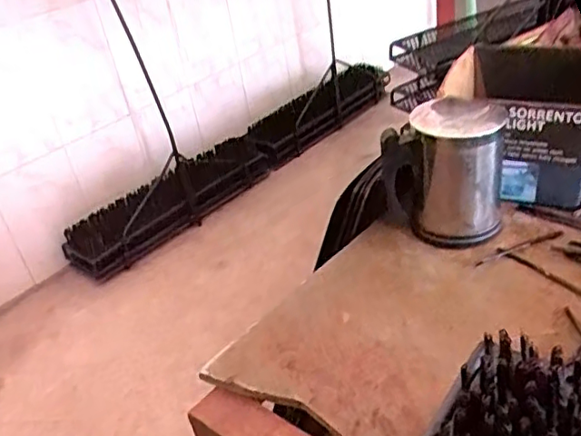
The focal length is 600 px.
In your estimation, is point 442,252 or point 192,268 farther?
point 192,268

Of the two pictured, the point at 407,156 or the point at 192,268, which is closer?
the point at 407,156

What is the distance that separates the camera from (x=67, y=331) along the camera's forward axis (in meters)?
1.325

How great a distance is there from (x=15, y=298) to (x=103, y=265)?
0.761 feet

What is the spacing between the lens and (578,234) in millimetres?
546

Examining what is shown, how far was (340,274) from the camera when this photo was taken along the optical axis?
541mm

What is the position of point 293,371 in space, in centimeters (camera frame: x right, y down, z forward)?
(0.2, 11.4, 45.0)

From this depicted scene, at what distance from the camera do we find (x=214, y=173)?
5.650ft

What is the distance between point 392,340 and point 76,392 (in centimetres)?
93.6

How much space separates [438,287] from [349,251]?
96 millimetres

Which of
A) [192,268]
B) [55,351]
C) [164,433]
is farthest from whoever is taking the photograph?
[192,268]

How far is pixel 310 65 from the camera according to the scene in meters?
1.942

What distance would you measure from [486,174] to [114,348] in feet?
3.178

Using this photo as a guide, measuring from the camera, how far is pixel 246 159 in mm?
1821

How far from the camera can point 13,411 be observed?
1207mm

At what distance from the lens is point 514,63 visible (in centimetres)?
63.6

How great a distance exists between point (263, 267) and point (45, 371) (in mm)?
551

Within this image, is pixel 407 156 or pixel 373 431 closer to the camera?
pixel 373 431

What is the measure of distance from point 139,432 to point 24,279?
1.922 ft

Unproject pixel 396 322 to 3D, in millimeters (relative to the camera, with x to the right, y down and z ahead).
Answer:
(84, 83, 481)

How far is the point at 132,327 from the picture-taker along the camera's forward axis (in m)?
1.300

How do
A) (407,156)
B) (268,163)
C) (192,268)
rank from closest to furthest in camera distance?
(407,156), (192,268), (268,163)

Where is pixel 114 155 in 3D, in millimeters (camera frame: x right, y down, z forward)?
(-457, -162, 1572)
